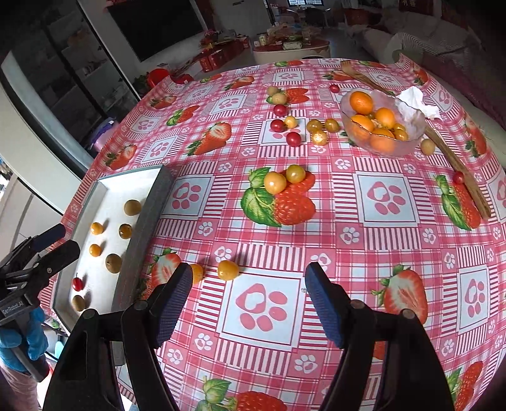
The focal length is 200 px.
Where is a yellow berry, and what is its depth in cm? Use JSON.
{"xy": [228, 269], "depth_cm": 17.5}
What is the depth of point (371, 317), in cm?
6.0
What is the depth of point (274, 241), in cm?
19.1
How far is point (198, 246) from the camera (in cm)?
21.3
